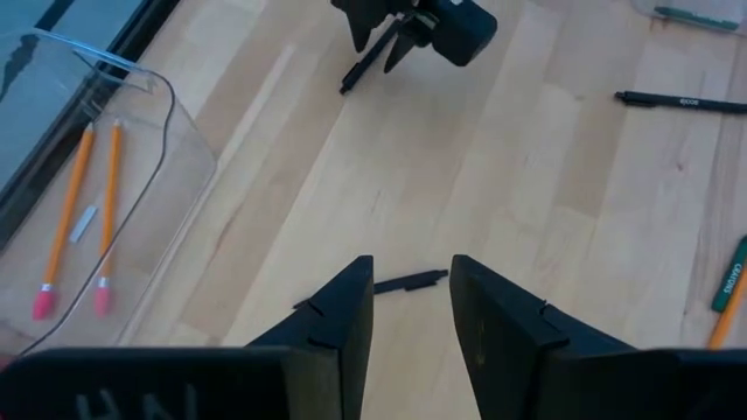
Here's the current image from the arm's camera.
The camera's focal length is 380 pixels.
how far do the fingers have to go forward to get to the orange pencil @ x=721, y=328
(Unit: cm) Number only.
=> 18.5
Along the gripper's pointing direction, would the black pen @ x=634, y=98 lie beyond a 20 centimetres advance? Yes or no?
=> yes
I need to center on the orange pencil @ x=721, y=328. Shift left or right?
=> right
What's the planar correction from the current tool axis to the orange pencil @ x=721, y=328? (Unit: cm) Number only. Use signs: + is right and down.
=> [29.9, 15.6]
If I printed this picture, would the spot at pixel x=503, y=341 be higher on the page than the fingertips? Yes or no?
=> no
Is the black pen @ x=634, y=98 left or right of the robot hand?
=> right
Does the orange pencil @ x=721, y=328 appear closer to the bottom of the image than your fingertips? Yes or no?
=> yes
